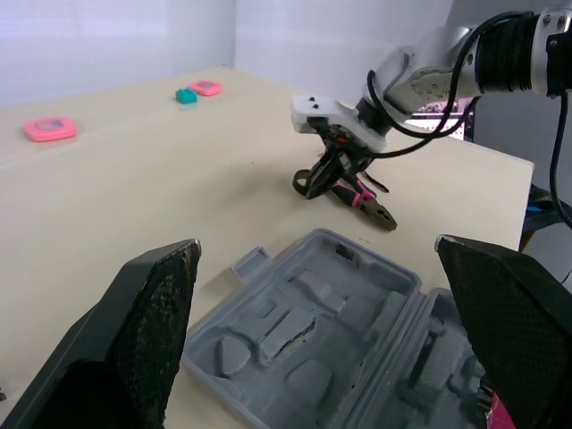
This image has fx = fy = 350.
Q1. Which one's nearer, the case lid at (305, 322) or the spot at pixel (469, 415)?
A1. The spot at pixel (469, 415)

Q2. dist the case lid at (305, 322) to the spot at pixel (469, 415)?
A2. 12.8 cm

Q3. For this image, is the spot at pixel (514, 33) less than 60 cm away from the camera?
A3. Yes

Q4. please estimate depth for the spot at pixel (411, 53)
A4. 32.7 cm

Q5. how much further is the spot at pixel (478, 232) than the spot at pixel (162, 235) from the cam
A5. 6.1 cm

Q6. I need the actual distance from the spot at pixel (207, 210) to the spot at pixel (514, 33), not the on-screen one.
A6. 33.0 cm

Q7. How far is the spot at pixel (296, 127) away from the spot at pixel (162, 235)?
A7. 18.1 cm

